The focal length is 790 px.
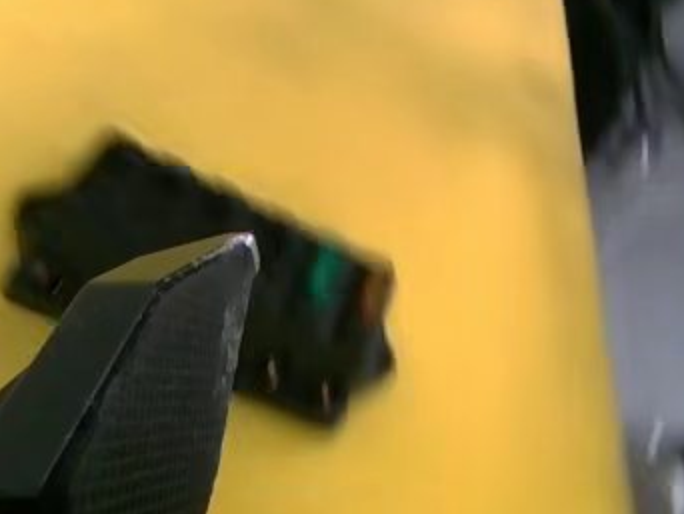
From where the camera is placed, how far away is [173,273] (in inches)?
3.17

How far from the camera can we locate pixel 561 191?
1.089 feet

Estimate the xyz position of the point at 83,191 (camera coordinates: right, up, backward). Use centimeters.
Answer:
(-6.8, 1.8, -21.6)

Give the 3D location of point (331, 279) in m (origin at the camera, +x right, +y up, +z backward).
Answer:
(-0.003, -0.006, -0.235)

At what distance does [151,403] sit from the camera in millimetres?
74

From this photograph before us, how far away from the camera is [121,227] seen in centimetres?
21.3

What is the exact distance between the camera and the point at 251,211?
0.774 ft

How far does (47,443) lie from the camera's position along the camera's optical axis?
6.3 cm

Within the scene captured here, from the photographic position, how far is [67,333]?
0.073 meters

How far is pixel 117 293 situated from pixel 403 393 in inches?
6.55

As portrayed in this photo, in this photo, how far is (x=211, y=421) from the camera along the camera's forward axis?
0.090 m

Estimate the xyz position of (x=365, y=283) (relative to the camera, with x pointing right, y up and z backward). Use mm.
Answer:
(7, -8, -240)

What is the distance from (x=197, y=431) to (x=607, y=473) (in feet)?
0.679

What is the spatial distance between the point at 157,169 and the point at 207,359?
0.491 ft

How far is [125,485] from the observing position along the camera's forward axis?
0.228 ft
